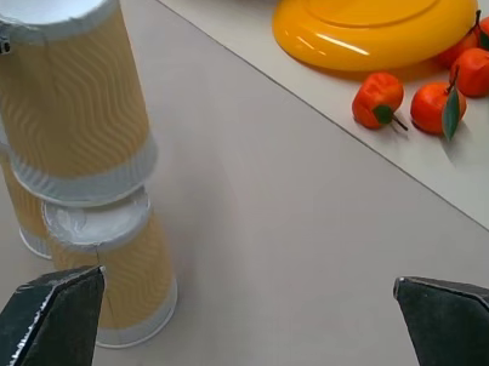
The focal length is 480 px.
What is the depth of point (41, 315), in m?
0.07
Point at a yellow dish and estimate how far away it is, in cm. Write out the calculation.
Pixel: (348, 19)
Edges: (273, 19), (473, 19)
Apparent span = 473 - 273 = 200 px
True span: about 18.6 cm
Depth = focal length * true span / apparent span = 480 * 18.6 / 200 = 44.6 cm
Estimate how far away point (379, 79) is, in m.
0.38
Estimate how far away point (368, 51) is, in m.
0.41
